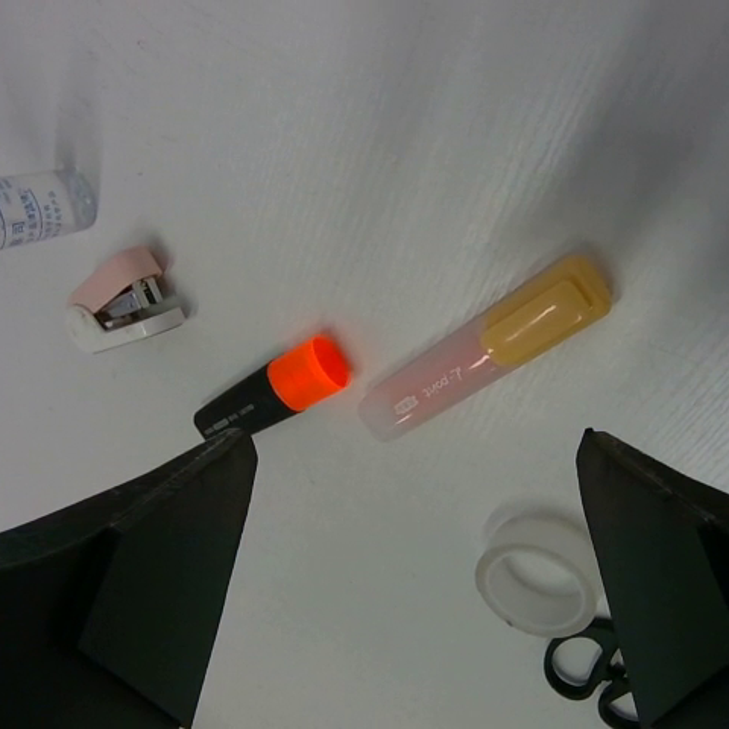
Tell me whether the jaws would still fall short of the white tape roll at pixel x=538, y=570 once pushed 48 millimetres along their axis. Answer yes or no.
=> no
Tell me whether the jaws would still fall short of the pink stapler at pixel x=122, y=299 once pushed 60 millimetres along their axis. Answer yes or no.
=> yes
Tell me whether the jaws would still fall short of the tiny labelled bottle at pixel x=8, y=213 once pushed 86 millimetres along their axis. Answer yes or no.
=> yes
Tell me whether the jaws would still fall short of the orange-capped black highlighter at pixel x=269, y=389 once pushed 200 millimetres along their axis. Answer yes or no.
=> no
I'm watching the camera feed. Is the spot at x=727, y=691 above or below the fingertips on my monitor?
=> below
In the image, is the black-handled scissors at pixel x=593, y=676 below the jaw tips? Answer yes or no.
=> yes
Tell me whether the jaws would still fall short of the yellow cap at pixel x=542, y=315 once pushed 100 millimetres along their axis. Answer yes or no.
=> no
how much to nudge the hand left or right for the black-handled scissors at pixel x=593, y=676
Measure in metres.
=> right 0.082 metres
